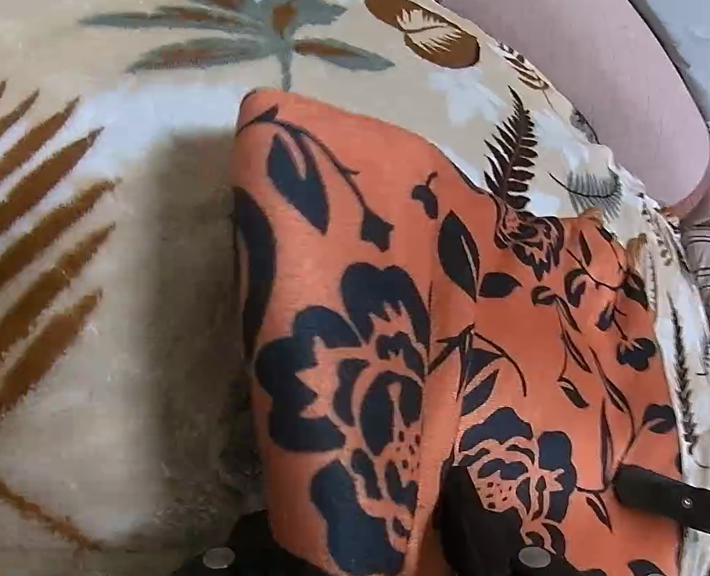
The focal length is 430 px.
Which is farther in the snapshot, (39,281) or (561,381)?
(561,381)

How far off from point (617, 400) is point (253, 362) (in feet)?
0.556

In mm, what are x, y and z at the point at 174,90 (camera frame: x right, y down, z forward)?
(-69, -79, 142)

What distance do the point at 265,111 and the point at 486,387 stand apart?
0.317 ft

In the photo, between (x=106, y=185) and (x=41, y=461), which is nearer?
(x=41, y=461)

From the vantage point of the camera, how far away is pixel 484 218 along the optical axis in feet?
0.496

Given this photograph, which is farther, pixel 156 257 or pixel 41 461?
pixel 156 257

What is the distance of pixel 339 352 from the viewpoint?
7.8cm

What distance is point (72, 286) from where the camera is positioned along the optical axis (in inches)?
3.69

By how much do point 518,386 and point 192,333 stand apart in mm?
100

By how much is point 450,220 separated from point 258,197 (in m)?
0.064

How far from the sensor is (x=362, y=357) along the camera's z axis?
0.265 feet

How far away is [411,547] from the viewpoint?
77 mm

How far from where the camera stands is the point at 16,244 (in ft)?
0.293

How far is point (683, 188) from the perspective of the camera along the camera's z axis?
2.067ft

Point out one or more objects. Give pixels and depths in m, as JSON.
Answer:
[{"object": "orange floral cloth", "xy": [408, 323], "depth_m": 0.093}, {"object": "leaf-patterned blanket", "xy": [26, 281], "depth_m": 0.087}]

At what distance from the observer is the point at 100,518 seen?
0.235ft

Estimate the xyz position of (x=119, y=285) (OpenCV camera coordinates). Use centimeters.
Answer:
(-6.3, -0.3, 10.2)
